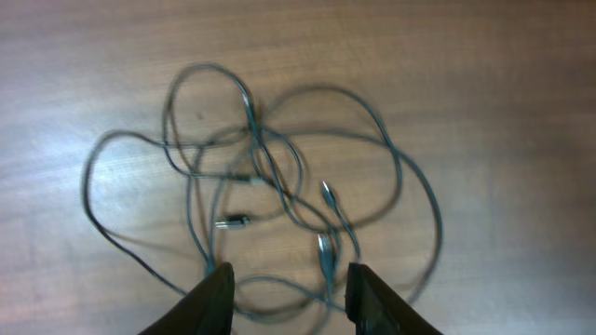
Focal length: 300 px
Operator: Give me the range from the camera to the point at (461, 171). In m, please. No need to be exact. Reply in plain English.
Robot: The range from the camera to the point at (461, 171) is 0.32 m.
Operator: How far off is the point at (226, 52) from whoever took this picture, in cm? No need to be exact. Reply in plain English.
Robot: The depth of the point at (226, 52) is 31 cm.
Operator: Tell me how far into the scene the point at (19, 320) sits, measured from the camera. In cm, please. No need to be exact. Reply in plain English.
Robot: The distance between the lens and the point at (19, 320) is 31 cm.
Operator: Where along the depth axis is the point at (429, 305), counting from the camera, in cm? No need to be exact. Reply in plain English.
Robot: Along the camera's viewing axis, the point at (429, 305) is 31 cm out.
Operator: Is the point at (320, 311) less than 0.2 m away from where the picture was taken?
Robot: No
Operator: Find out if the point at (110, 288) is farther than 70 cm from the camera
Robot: No
